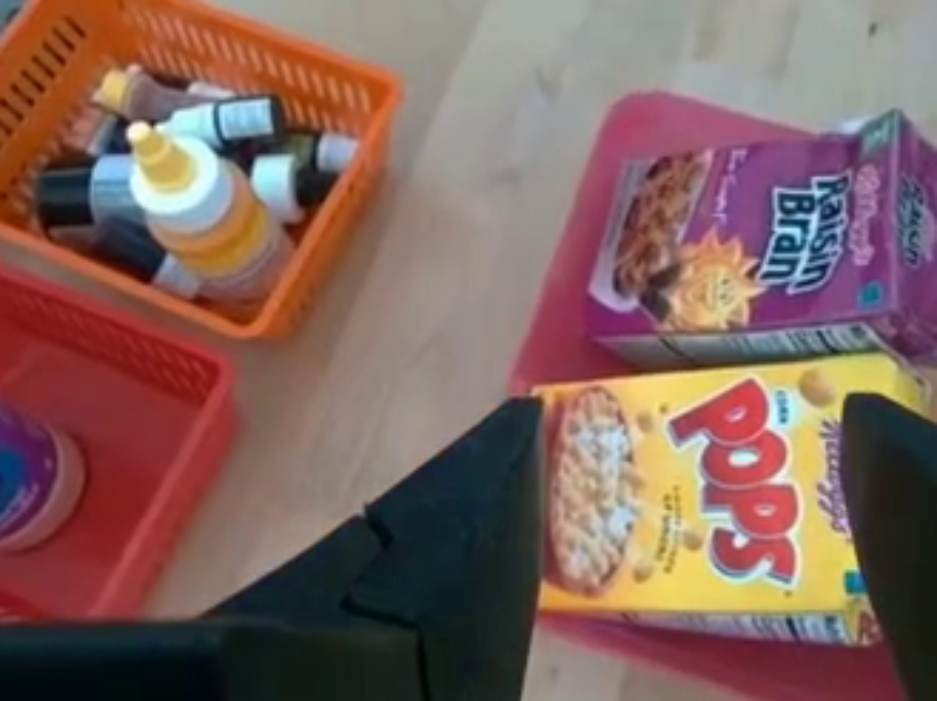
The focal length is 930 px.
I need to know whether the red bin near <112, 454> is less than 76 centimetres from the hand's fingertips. Yes
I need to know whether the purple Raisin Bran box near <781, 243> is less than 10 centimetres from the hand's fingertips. No
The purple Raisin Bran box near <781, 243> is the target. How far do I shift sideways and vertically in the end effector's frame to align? Right by 4.7 centimetres / down by 3.9 centimetres
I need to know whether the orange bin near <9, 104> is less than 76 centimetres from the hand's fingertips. Yes
